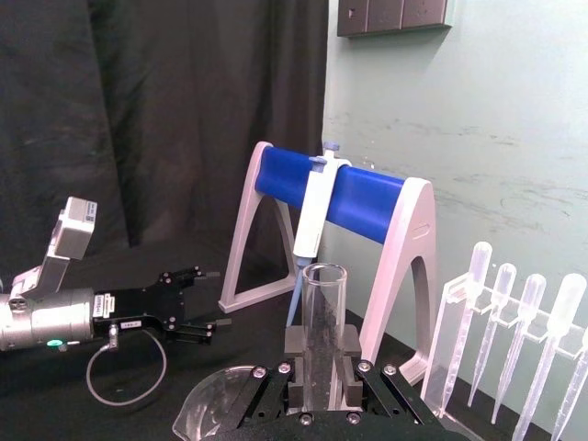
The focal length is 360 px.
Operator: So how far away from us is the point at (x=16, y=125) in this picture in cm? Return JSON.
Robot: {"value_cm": 64.0}
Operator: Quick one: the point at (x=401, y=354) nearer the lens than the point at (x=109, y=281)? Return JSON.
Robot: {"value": true}
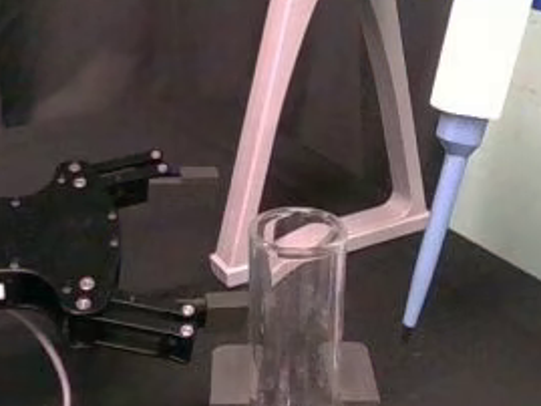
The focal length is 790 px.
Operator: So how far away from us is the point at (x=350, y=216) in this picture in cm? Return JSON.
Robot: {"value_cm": 59.0}
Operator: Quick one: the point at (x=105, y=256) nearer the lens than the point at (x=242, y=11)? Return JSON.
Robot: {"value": true}
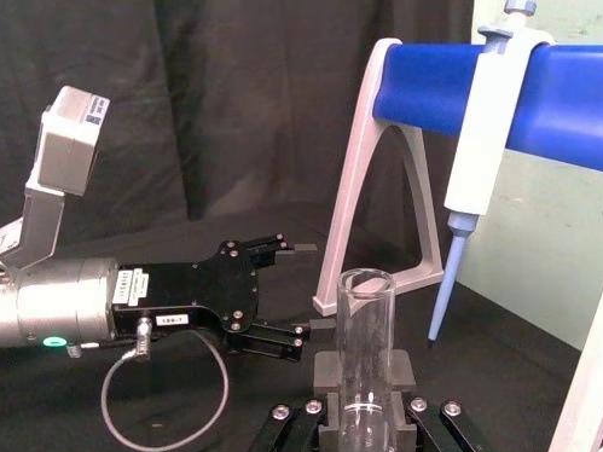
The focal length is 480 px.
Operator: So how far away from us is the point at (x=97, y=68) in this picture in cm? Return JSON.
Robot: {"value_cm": 65.3}
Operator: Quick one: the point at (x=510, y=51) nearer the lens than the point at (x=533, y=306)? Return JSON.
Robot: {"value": true}
